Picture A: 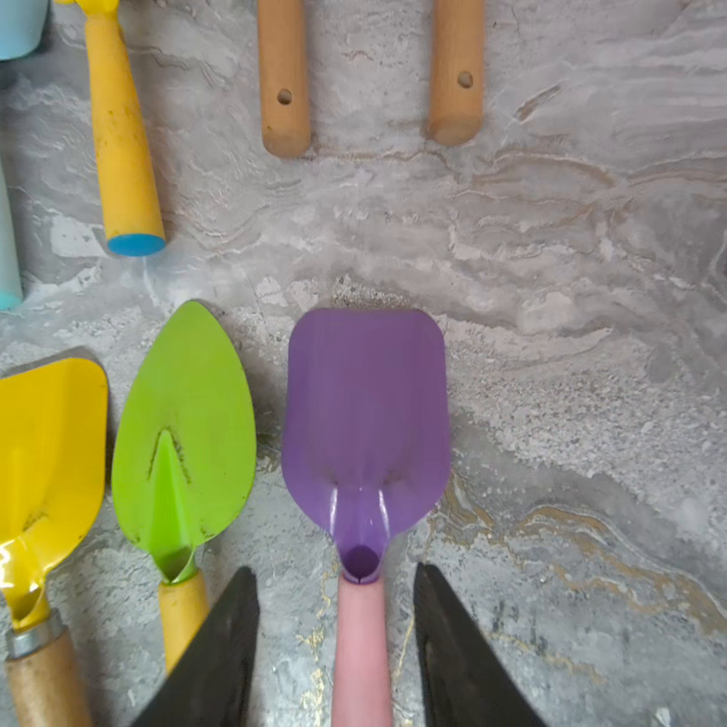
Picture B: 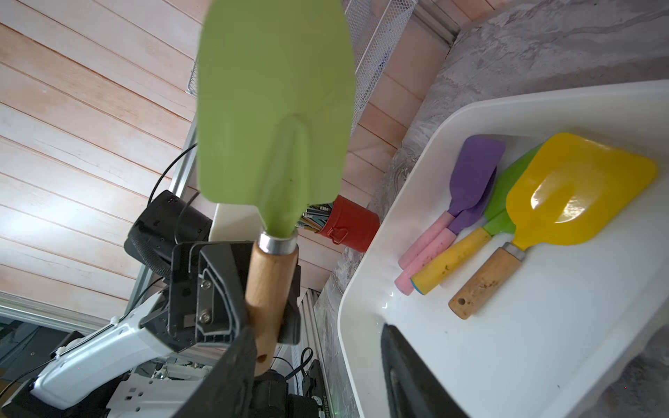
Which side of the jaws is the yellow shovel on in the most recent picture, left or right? Right
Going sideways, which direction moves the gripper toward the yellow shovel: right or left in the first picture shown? Left
